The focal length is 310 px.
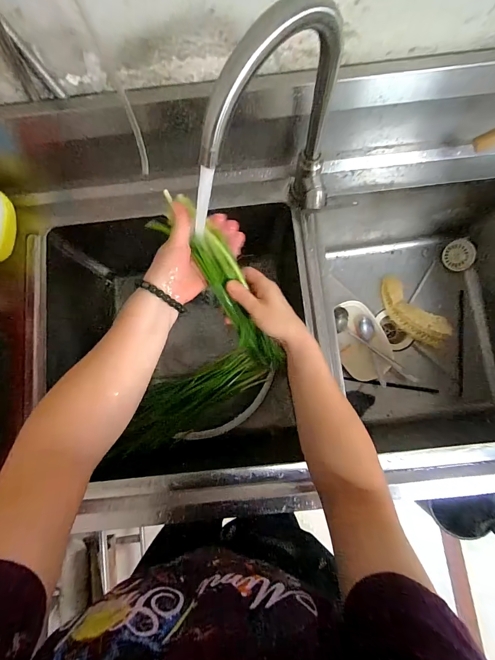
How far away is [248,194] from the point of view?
1.848 feet

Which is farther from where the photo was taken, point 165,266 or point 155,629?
point 165,266

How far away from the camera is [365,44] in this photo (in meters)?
0.42

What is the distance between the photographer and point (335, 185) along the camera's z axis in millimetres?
548

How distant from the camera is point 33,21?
1.177 ft

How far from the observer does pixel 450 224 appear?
0.73 metres

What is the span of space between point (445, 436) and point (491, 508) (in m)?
0.43

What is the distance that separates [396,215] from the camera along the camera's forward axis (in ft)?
2.26

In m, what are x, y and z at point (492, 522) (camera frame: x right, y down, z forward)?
(0.727, 0.573, 0.917)

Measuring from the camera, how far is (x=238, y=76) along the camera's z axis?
0.24 meters

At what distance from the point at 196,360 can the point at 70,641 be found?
520mm

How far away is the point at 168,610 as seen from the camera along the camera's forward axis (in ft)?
0.79

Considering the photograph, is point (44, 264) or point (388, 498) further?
point (44, 264)

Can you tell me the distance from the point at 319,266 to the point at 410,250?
417 millimetres

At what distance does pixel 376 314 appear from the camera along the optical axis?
79.8 centimetres

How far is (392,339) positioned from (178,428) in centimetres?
59.1

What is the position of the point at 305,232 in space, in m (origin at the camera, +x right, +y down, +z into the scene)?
(0.101, -0.171, 0.539)

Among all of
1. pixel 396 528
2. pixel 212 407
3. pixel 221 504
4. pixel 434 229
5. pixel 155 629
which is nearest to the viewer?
pixel 155 629

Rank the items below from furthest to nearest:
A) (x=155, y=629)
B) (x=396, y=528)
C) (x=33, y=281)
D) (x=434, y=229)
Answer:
(x=434, y=229)
(x=33, y=281)
(x=396, y=528)
(x=155, y=629)

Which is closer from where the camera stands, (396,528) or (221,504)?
(396,528)

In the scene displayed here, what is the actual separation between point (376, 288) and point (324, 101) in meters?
0.53

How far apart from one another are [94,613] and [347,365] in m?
0.66

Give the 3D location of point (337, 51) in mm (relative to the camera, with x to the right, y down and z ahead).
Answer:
(88, -274, 303)
